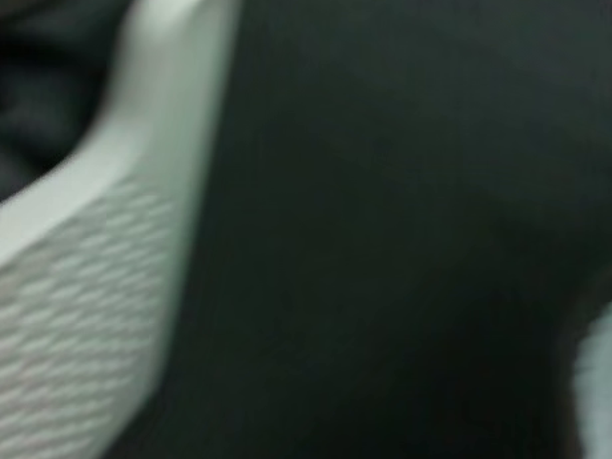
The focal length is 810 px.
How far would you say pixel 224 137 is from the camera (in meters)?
0.438

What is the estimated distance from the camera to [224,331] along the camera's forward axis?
33.6cm

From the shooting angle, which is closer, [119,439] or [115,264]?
[115,264]

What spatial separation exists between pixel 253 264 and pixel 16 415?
0.183m

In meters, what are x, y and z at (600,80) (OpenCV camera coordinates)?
(0.220, -0.111, 0.607)

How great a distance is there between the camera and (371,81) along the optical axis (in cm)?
52.4

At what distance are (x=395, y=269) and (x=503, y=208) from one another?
0.095m

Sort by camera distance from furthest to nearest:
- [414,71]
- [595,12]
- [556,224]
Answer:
[595,12]
[414,71]
[556,224]

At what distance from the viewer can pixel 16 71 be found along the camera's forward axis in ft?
0.587

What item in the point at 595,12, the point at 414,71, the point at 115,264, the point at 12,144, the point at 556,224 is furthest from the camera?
the point at 595,12

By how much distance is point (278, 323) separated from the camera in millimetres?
347

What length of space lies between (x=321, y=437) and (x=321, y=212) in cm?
13.5

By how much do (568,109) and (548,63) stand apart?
0.214 ft

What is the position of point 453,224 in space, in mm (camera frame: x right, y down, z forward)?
(78, -3, 429)

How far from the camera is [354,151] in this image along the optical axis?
18.05 inches

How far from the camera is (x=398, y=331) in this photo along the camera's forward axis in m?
0.359

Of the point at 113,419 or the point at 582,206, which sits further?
the point at 582,206

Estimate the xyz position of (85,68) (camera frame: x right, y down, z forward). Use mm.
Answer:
(-51, -38, 190)

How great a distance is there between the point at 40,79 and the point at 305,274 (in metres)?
0.209

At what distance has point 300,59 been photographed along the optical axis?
524 millimetres

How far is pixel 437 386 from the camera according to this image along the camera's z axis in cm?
34.0

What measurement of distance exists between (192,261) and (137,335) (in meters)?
0.109
